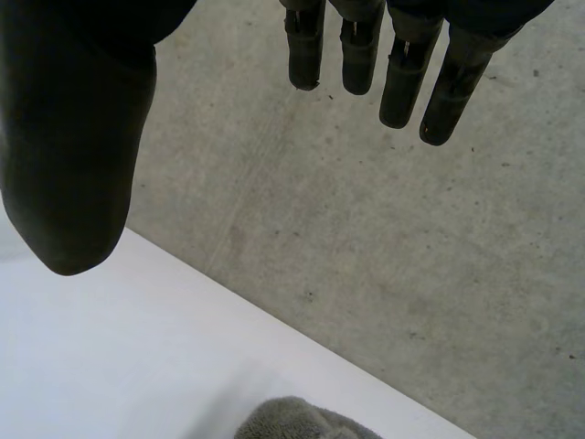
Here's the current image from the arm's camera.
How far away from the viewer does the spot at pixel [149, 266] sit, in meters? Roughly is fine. 0.68m
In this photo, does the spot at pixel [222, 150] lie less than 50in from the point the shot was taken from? yes
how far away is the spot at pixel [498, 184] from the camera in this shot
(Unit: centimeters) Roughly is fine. 60cm
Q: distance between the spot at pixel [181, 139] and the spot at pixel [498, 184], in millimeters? 600mm
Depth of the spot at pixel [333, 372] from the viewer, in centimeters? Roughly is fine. 63cm
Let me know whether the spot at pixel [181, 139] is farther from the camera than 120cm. no
